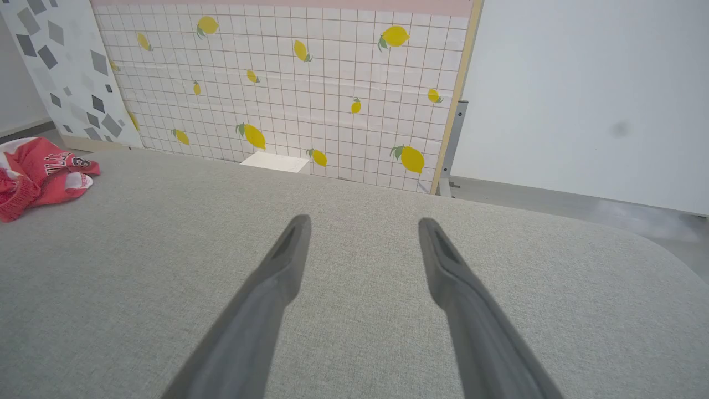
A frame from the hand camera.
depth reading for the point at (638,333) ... 0.25 metres
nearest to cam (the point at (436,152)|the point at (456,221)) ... the point at (456,221)
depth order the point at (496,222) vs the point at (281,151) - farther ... the point at (281,151)
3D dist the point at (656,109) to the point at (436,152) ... 0.73 metres
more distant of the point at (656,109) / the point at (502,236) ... the point at (656,109)
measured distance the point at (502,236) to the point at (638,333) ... 0.16 metres
